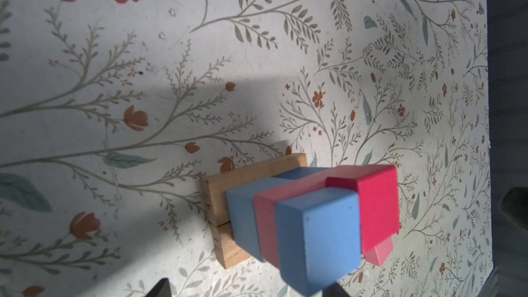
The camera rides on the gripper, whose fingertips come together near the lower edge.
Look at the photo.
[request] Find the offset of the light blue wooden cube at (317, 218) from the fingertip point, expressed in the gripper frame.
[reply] Right by 1.0 inches, then up by 1.7 inches, then back by 0.2 inches.
